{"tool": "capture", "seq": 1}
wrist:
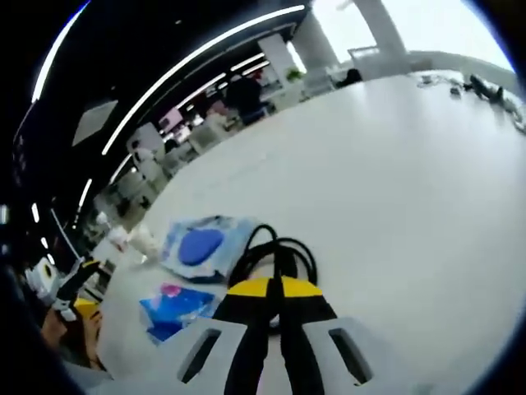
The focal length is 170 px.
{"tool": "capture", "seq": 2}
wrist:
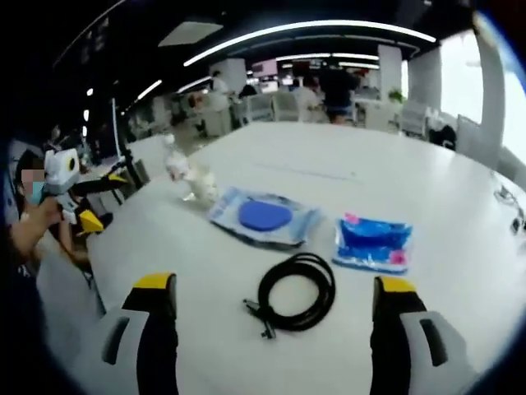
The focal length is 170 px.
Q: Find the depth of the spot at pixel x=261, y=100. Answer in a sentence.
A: The distance between the lens and the spot at pixel x=261, y=100 is 274.0 cm.
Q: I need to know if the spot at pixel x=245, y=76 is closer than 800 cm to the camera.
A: yes
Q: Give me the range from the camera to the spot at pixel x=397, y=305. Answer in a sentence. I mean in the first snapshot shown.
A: From the lens, the spot at pixel x=397, y=305 is about 9.5 cm away.
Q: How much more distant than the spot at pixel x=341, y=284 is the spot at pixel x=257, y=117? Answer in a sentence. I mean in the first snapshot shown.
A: Seen from the camera, the spot at pixel x=257, y=117 lies further off than the spot at pixel x=341, y=284 by about 245.1 cm.
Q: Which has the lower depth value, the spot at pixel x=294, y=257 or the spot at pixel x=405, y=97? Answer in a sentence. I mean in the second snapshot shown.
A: Of the spot at pixel x=294, y=257 and the spot at pixel x=405, y=97, the lower depth value goes to the spot at pixel x=294, y=257.
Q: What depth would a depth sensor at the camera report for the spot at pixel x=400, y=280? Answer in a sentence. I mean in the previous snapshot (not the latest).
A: The spot at pixel x=400, y=280 sits 10.9 cm from the camera.
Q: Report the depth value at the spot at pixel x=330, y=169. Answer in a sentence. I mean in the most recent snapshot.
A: The estimated depth of the spot at pixel x=330, y=169 from the camera is 47.3 cm.
